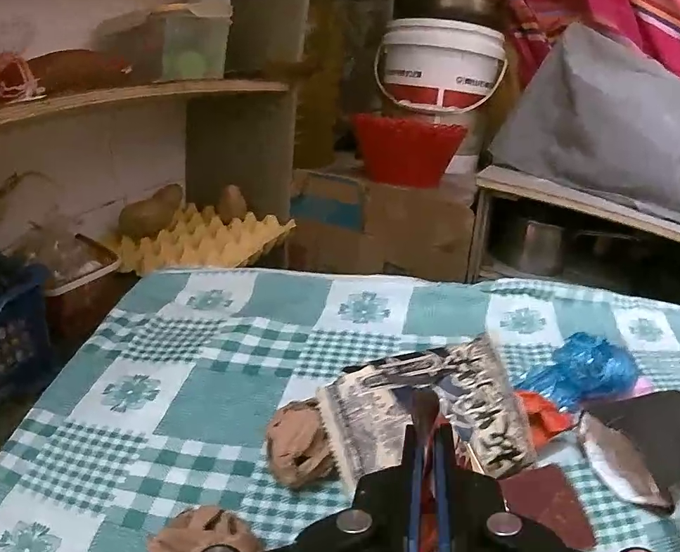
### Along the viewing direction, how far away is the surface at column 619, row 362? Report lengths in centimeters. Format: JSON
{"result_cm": 26.5}

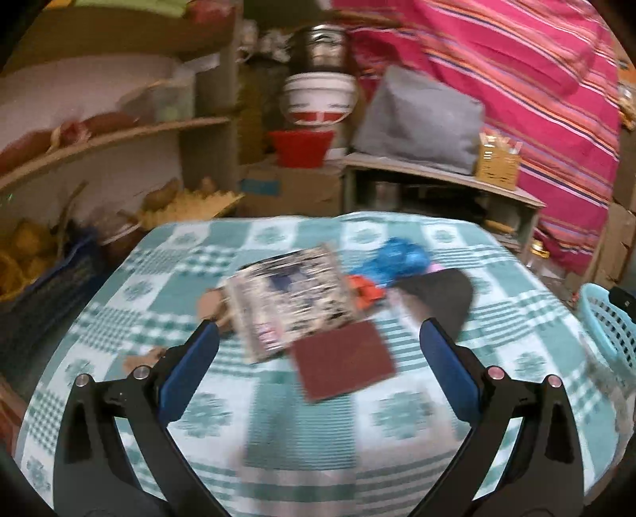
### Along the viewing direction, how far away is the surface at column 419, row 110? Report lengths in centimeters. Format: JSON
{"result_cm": 69.5}

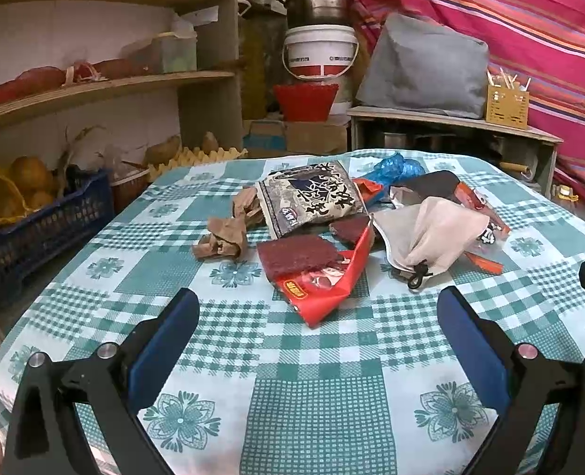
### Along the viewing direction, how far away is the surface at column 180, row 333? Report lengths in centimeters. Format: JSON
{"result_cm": 9.8}

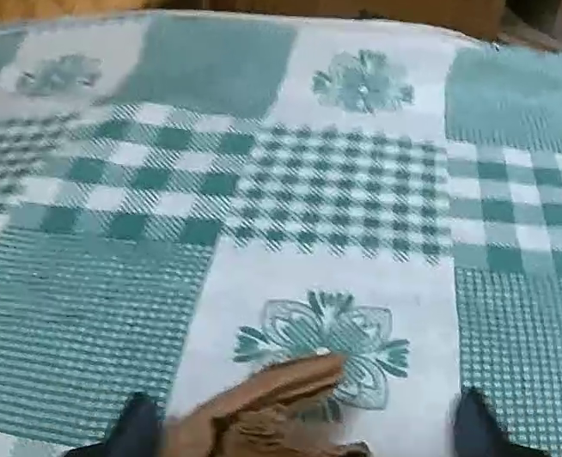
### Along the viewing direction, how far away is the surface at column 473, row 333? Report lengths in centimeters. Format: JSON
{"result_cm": 15.2}

